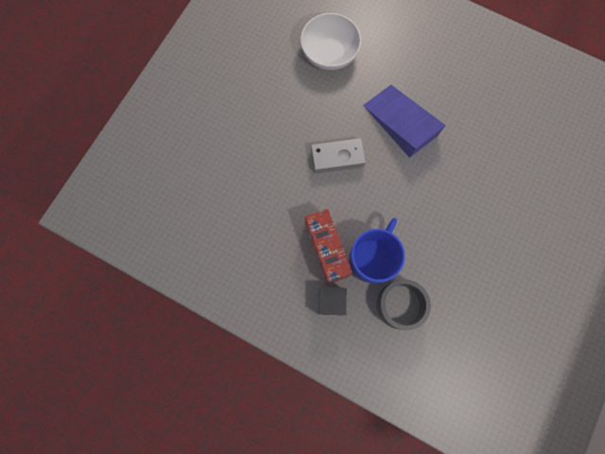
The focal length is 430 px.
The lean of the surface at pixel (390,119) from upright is 71°.
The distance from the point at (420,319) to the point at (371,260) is 144 mm.
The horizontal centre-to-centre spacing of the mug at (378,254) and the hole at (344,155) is 219 mm.
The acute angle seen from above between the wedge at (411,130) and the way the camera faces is 39°.
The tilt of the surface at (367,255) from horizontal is 0°.
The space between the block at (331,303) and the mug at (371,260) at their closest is 31 mm.
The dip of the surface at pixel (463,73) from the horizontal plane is 0°.
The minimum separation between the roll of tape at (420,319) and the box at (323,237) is 67 mm.
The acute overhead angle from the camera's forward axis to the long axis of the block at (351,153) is 81°.
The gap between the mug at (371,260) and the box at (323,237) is 5 mm.
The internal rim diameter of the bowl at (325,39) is 123 mm.
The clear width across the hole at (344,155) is 27 mm.
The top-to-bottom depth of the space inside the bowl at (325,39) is 40 mm.
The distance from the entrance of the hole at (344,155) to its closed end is 7 mm.
